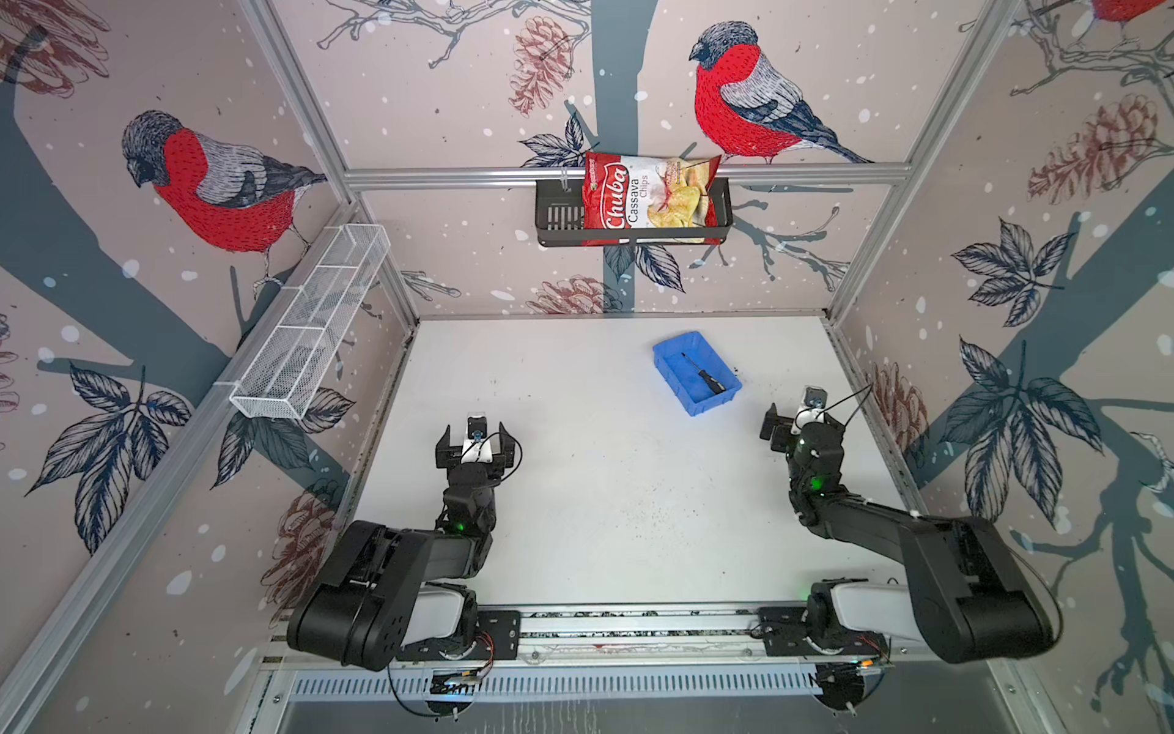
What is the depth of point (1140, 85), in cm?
54.3
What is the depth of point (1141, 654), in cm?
57.2
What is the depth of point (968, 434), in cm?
82.2
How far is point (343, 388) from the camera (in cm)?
97.9
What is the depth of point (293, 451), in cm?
81.9
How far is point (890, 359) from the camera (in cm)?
104.8
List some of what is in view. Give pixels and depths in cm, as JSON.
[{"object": "black yellow handled screwdriver", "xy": [716, 387], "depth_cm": 105.3}, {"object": "red cassava chips bag", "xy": [619, 191], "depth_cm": 89.1}, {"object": "blue plastic bin", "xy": [680, 359], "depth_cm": 112.6}, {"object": "white wire mesh basket", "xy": [280, 382], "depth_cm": 70.8}]
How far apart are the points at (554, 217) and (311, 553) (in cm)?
81.9
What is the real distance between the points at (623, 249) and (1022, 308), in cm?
77.0
